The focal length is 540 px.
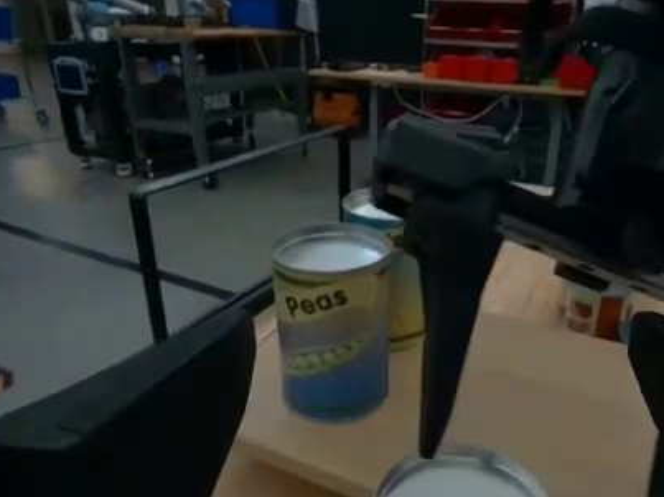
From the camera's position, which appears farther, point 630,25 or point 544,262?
point 544,262

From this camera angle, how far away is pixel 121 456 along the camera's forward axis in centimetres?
6.7

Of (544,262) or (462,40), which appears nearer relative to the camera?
(544,262)

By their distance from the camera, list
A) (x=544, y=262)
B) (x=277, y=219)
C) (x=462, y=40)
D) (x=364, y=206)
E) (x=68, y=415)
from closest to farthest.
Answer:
(x=68, y=415)
(x=364, y=206)
(x=544, y=262)
(x=277, y=219)
(x=462, y=40)

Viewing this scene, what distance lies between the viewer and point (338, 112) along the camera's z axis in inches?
156.47

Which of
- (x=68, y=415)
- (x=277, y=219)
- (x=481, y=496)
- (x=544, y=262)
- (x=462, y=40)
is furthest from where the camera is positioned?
(x=462, y=40)

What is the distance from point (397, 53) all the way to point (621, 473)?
146.27 inches

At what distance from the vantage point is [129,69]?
3.397 m

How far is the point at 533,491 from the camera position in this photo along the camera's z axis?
19.7 cm

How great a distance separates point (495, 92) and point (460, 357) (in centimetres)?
305.5

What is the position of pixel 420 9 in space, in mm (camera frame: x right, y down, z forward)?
(605, -1628, 3553)

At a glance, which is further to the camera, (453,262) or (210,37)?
(210,37)

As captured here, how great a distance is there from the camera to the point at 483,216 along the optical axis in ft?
0.518

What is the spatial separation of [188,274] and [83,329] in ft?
1.601

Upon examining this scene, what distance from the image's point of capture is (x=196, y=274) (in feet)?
7.899

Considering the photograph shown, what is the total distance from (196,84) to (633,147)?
11.340 feet

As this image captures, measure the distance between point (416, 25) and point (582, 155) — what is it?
3.775 m

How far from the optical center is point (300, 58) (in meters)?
3.715

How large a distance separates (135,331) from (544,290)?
1785 millimetres

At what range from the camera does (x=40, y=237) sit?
281.3 centimetres

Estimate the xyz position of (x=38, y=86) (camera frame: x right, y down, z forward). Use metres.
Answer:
(-2.472, -1.387, 4.900)

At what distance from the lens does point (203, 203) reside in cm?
318.5

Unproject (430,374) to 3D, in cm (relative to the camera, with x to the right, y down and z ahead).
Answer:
(3.2, 4.1, 17.2)
